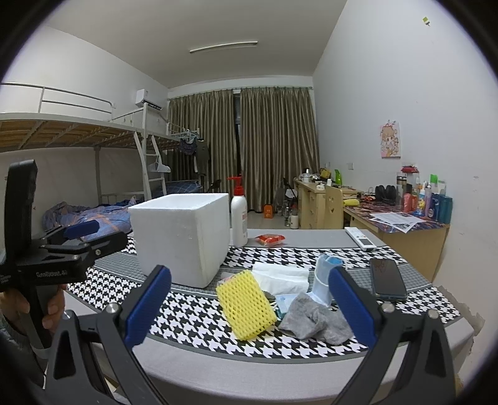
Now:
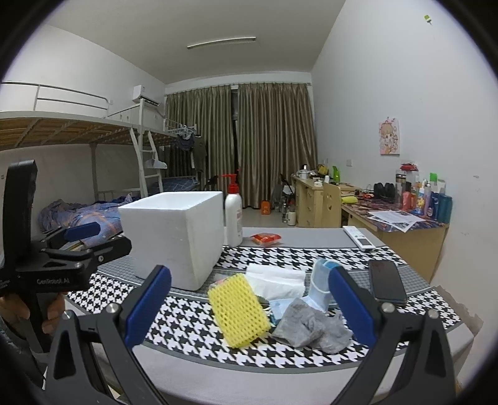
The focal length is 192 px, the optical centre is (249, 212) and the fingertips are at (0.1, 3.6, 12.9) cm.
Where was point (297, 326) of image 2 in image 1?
[301, 318]
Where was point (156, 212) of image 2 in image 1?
[165, 212]
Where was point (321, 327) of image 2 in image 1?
[324, 319]
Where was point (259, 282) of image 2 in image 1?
[264, 279]
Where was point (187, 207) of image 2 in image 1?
[196, 207]
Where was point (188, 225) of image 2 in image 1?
[198, 224]
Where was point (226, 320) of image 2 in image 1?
[234, 314]
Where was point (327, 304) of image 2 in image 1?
[330, 299]
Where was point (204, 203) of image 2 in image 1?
[212, 203]
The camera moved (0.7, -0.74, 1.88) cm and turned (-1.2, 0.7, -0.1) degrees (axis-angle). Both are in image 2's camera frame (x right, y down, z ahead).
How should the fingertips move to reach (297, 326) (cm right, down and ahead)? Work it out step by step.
In image 1: (301, 318)
Lens distortion: too large to triangulate
Depth ≈ 22.1 cm
Right of the camera ≈ 6.5 cm
Down from the camera ≈ 15.4 cm
From the fingertips = (right, down, depth) − fingertips = (6.5, 15.4, 22.1) − (0.1, 3.6, 12.9) = (6.4, 11.8, 9.2) cm
Between the fingers? no
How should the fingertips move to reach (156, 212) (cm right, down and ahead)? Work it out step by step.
In image 1: (165, 212)
Lens distortion: small
Without the rotation = (165, 212) rotated by (1.2, -0.7, 0.1) degrees = (162, 208)
Parallax in x = 162 − 156 = 6 px, too small to triangulate
Depth ≈ 30.6 cm
Right of the camera ≈ -16.2 cm
Down from the camera ≈ 0.0 cm
From the fingertips = (right, down, depth) − fingertips = (-16.2, 0.0, 30.6) − (0.1, 3.6, 12.9) = (-16.3, -3.6, 17.7) cm
Between the fingers? no
